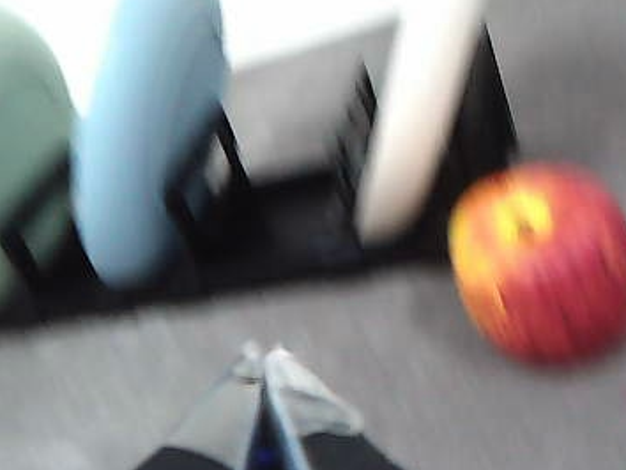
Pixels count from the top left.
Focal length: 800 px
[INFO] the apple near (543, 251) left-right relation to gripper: Right.
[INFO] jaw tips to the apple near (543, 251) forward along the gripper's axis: 17.9 cm.
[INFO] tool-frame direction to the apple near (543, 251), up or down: Down.
